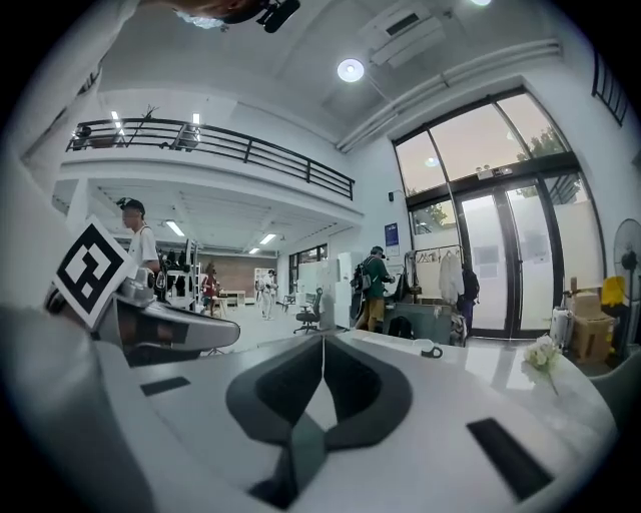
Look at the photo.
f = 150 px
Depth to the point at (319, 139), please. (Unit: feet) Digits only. 11.7
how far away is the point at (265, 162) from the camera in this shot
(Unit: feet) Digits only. 8.3
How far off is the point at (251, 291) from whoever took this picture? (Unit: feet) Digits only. 19.1
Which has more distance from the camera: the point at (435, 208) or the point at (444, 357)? point at (435, 208)
